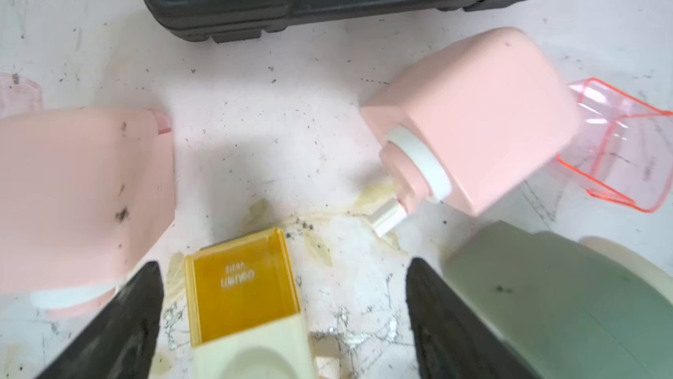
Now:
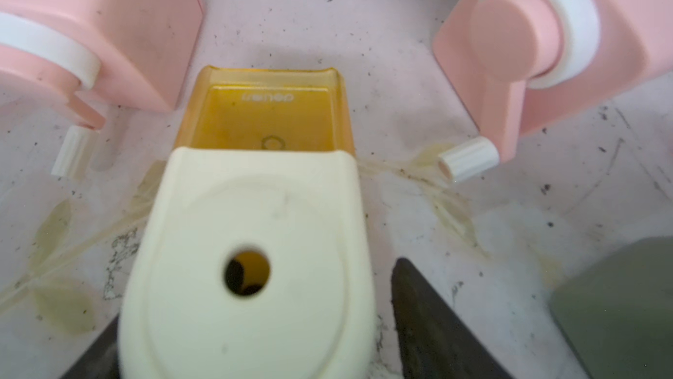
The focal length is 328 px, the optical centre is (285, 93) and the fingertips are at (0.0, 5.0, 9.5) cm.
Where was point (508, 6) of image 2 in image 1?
[394, 165]
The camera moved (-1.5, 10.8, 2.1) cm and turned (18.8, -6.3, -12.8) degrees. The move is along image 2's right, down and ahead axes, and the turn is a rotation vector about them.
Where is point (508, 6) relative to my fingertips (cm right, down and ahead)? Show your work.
In image 1: (394, 165)
Lens distortion: small
With the camera's turn undone = (394, 165) rotated by (-18.8, 6.3, 12.8) degrees = (421, 331)
Disparity in y = 331 - 6 = 325 px
Pixels from centre = 331 - 93 = 238 px
Depth = (focal length * move down - pixels from centre * move ahead) / disparity = (328 * 10.8 - 238 * 2.1) / 325 = (3542.4 - 499.8) / 325 = 3042.6 / 325 = 9.4 cm
Right of the camera ≈ 6.4 cm
Down from the camera ≈ -2.3 cm
From the fingertips = (right, down, depth) - fingertips = (6.4, -2.3, 9.4) - (0.0, 5.0, 9.5) = (6.4, -7.3, -0.1) cm
Between the fingers? no
